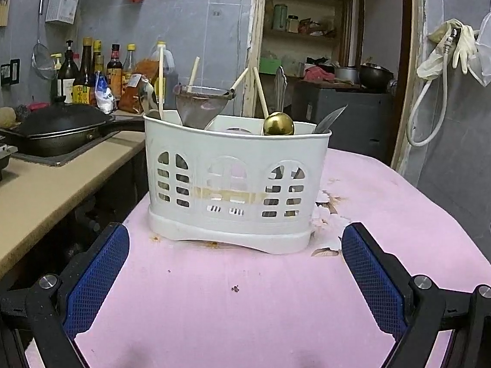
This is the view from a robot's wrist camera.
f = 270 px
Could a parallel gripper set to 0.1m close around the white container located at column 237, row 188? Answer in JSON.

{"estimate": false}

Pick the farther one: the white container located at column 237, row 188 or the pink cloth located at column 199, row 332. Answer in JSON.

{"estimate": "white container"}

